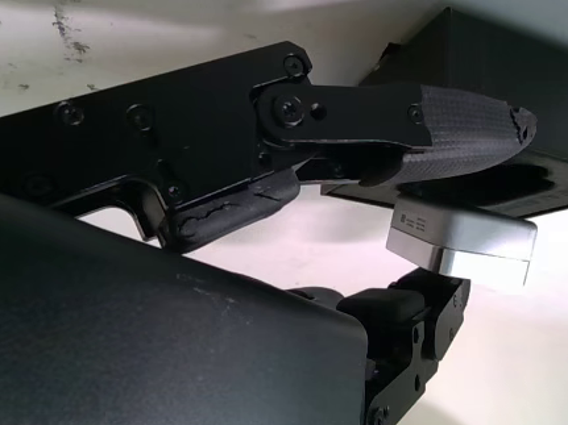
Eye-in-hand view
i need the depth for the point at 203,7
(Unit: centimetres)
The point at 203,7 sits about 15.8 cm away.
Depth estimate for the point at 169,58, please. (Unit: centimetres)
Estimated at 18.6 cm.
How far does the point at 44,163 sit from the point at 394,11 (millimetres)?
Roughly 112 mm in a straight line.
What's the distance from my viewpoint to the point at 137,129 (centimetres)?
Its depth is about 8.2 cm.
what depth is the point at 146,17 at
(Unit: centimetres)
About 16.7 cm.
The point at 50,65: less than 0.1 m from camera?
No.
